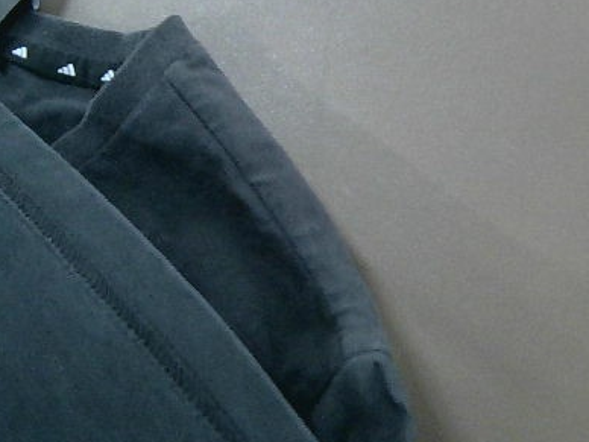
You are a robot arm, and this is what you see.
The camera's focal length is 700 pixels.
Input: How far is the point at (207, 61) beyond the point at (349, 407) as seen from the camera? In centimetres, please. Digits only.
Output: 3.7
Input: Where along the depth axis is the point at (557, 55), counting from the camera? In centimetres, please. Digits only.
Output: 22.5
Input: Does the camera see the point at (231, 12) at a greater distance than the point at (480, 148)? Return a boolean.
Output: true
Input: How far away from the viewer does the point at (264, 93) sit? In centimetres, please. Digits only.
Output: 24.9
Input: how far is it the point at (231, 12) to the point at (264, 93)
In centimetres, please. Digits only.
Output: 3.6
